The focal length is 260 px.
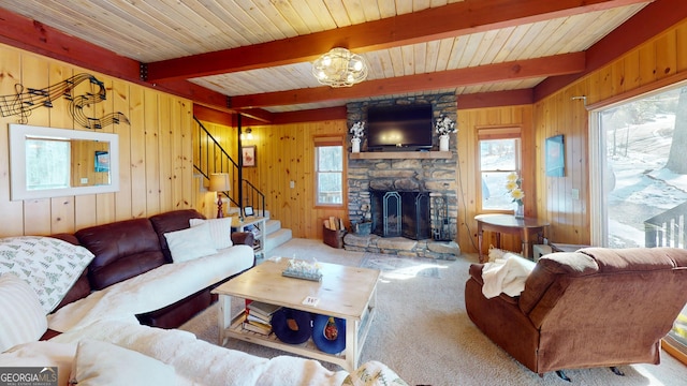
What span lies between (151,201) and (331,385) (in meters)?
3.38

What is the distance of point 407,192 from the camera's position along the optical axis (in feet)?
15.1

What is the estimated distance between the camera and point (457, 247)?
412cm

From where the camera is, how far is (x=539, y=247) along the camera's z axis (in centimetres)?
326

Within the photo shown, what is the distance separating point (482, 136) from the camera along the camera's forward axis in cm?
436

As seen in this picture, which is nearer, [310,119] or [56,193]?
[56,193]

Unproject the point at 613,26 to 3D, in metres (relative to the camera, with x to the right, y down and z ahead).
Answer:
(2.40, -1.48, 2.35)

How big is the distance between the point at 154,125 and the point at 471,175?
4686 mm

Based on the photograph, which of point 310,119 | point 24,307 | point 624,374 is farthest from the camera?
point 310,119

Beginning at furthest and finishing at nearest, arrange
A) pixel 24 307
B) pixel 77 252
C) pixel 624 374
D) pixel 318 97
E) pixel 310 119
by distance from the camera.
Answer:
pixel 310 119 > pixel 318 97 > pixel 77 252 > pixel 624 374 > pixel 24 307

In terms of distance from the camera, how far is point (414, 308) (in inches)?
104

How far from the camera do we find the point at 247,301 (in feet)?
7.18

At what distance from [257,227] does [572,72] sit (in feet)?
15.4

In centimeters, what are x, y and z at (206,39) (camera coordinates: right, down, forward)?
(-127, -143, 246)

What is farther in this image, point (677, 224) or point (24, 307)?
point (677, 224)

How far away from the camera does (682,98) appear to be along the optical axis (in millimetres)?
1939

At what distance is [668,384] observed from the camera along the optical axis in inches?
65.5

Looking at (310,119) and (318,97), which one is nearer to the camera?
(318,97)

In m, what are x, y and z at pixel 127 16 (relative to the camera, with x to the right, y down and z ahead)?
(-1.71, -1.39, 2.08)

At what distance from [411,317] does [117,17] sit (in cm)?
355

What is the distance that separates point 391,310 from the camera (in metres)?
2.61

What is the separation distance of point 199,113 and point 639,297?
19.3 feet

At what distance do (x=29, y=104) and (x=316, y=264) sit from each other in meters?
2.78
